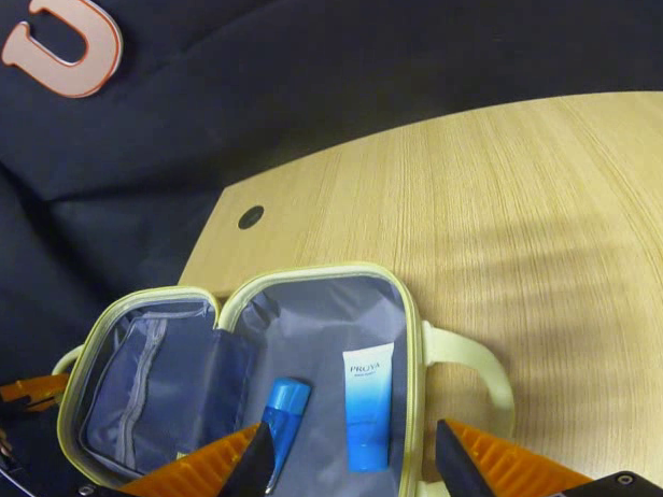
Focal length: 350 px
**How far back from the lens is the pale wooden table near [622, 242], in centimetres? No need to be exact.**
Roughly 25 centimetres.

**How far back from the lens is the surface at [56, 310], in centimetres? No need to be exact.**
Roughly 66 centimetres.

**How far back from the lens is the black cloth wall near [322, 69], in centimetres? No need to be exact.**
Roughly 41 centimetres.

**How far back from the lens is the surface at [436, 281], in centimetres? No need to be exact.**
Roughly 34 centimetres.

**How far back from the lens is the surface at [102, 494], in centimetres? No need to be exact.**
Roughly 6 centimetres.

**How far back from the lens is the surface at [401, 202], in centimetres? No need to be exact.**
Roughly 44 centimetres.

